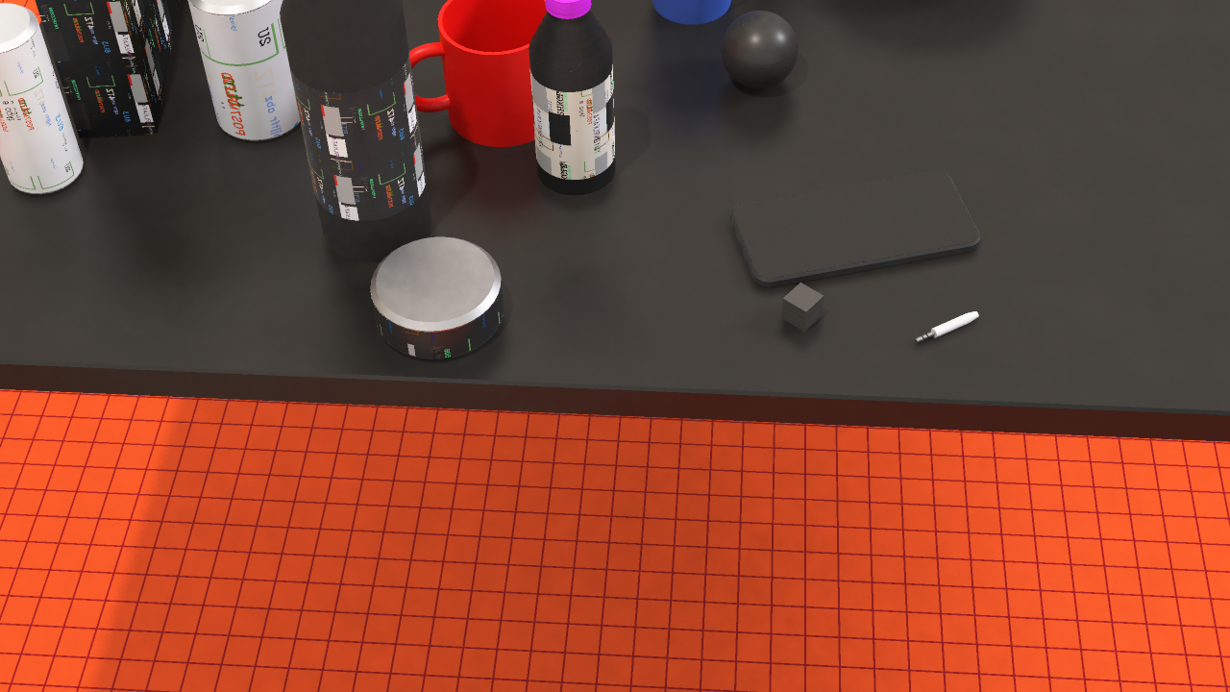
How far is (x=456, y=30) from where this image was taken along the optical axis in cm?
129.4

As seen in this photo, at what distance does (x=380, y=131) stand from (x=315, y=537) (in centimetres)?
83.2

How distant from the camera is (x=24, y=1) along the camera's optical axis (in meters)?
2.506

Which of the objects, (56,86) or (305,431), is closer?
(56,86)

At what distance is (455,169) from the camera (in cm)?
128.0

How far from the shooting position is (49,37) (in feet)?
4.069

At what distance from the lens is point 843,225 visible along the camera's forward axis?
1.222m

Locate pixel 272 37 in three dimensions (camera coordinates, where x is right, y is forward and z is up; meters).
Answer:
(-0.239, 1.243, 0.215)

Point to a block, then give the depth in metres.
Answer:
[802, 307], 1.157 metres

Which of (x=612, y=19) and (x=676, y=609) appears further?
(x=676, y=609)

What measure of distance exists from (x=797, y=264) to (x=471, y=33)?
0.307 m

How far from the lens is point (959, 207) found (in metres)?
1.232

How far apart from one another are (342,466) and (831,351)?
35.69 inches

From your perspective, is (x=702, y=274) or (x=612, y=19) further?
(x=612, y=19)

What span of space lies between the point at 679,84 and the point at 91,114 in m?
0.431

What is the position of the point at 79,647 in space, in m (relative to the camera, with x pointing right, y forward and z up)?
(-0.538, 1.793, -0.303)

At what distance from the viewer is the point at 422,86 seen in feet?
4.405

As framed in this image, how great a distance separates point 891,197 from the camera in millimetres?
1240

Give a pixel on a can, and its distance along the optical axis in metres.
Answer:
(437, 297), 1.147 metres
